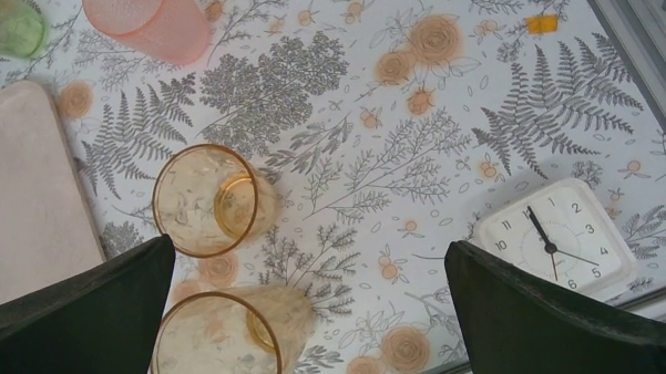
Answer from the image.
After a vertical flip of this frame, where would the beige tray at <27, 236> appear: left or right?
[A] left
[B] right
A
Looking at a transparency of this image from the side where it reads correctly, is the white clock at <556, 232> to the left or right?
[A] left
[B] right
B
